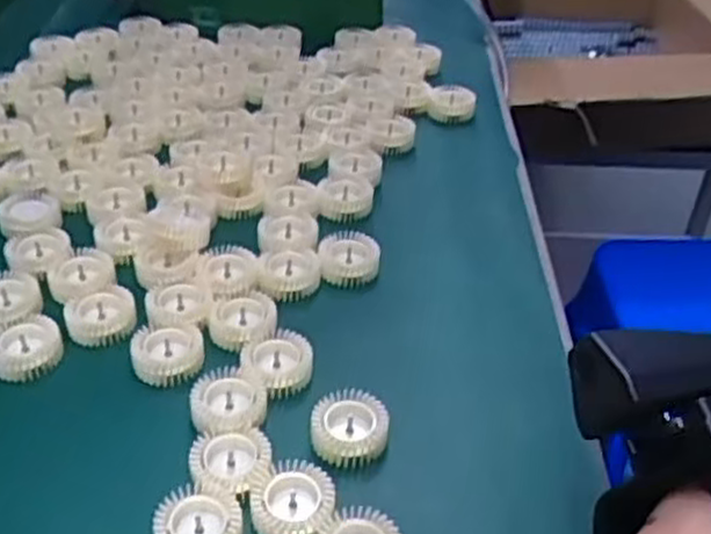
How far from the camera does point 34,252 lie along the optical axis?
423 millimetres

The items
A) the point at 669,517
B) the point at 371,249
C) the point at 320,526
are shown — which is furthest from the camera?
the point at 371,249

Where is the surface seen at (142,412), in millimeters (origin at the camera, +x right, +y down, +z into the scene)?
(-92, 63, 363)

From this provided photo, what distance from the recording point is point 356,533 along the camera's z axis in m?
0.307

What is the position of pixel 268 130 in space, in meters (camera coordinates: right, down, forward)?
(-0.054, -0.085, 0.524)

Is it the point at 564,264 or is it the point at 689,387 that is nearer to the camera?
the point at 689,387

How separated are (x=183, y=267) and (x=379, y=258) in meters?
0.100

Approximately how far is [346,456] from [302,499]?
0.027 metres

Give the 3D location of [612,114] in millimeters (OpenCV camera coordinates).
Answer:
(258, -153, 845)

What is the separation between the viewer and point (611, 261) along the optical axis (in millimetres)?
925

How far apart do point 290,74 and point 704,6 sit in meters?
0.901

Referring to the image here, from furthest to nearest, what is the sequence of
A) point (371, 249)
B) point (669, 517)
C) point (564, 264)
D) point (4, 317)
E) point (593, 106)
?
point (564, 264) > point (593, 106) > point (371, 249) > point (4, 317) > point (669, 517)

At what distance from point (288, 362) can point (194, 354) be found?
0.139ft

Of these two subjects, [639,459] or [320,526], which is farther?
[320,526]

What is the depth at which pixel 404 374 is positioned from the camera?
1.242 ft

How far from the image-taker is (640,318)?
0.864m

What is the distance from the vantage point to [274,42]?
61.1cm

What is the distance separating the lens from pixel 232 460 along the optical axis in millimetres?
335

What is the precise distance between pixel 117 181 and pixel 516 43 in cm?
84.7

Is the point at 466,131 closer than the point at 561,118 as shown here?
Yes

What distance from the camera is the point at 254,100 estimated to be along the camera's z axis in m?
0.562

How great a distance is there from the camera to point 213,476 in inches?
12.74

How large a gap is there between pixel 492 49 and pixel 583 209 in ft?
3.054
